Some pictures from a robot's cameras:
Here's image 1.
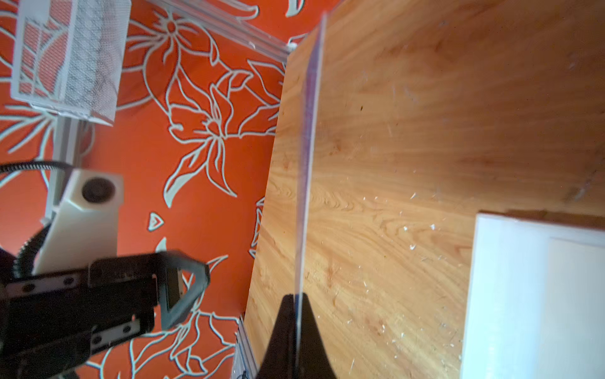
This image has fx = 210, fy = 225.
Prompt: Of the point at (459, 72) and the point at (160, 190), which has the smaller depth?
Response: The point at (459, 72)

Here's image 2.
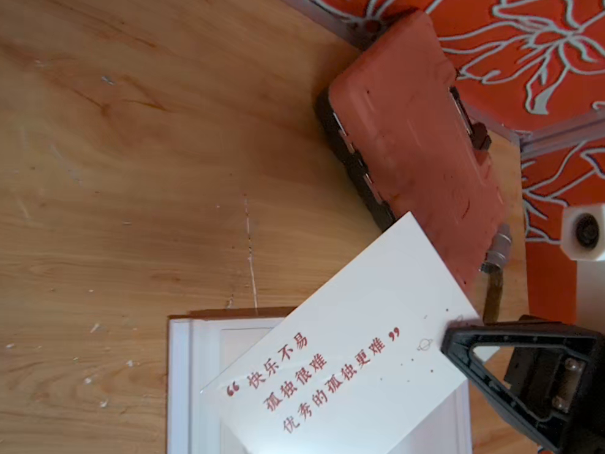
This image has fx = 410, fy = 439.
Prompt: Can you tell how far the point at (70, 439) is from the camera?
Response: 9.6 inches

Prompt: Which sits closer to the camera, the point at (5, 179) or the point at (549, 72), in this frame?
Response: The point at (5, 179)

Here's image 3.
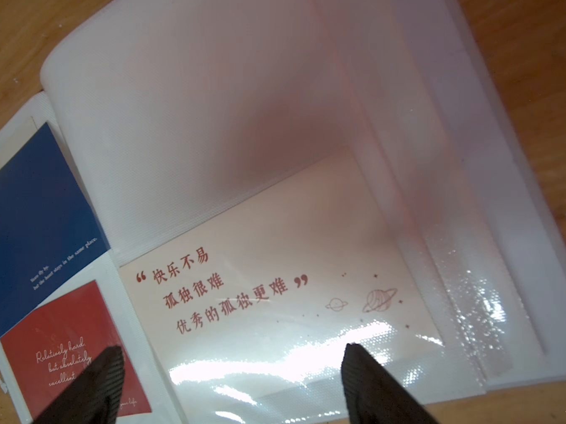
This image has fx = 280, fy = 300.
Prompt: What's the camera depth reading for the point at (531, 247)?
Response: 5.6 inches

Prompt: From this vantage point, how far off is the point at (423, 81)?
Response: 5.5 inches

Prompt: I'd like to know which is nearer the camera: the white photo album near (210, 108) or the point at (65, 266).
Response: The white photo album near (210, 108)

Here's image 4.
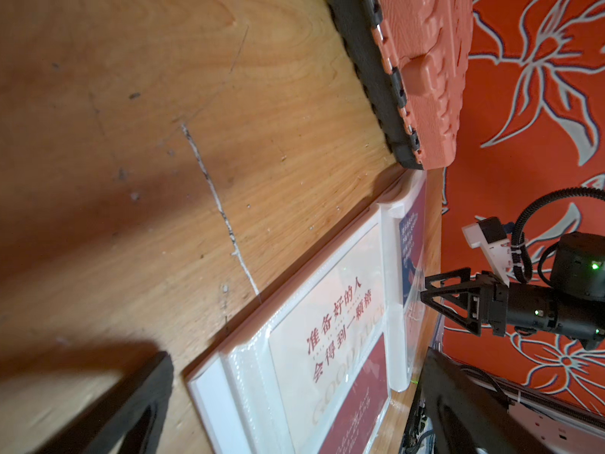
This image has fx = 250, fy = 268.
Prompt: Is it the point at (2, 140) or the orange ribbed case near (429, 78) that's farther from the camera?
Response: The orange ribbed case near (429, 78)

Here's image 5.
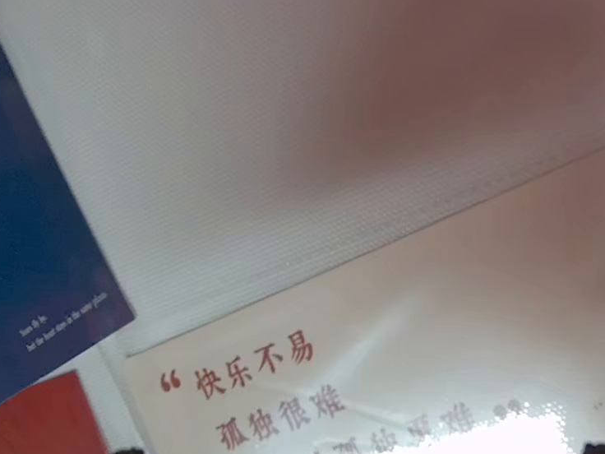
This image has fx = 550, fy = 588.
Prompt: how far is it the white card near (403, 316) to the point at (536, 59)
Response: 2.7 inches

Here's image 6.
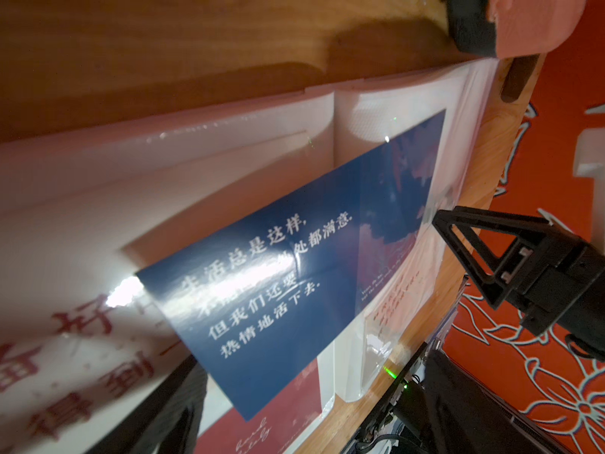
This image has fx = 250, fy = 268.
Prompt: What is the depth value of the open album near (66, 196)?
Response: 2.3 inches

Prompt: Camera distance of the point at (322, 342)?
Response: 5.7 inches

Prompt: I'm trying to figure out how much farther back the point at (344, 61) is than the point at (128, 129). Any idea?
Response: 1.5 inches

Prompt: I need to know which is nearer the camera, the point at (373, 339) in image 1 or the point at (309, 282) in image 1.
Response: The point at (373, 339) in image 1

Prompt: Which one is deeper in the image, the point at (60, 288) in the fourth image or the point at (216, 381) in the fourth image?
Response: The point at (216, 381) in the fourth image

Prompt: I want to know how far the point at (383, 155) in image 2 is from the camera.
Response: 15.9 inches

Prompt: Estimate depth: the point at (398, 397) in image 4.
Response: 15.9 inches

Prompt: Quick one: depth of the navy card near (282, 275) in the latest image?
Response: 4.1 inches

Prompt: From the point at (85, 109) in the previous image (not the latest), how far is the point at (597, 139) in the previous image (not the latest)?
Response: 5.6 inches

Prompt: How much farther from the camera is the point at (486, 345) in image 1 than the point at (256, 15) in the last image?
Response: 2.8 inches

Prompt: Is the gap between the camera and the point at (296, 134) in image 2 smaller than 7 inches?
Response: No

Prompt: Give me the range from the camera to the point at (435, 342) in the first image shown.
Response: 7.1 inches

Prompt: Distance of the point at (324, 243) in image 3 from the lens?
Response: 5.9 inches

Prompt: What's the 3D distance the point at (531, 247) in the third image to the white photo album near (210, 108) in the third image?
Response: 6.3 inches

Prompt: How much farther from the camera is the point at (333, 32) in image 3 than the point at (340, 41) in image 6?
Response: 1.6 inches

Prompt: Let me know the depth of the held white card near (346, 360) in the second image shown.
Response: 8.7 inches

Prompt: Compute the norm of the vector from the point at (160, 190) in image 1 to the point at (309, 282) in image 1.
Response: 17.0 inches

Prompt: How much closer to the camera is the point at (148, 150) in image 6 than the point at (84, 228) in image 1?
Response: 4.3 inches

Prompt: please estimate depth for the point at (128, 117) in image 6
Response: 2.6 inches

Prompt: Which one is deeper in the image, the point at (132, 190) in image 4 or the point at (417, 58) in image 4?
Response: The point at (417, 58) in image 4

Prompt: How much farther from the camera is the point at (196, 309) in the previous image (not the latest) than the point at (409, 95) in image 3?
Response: 1.2 inches

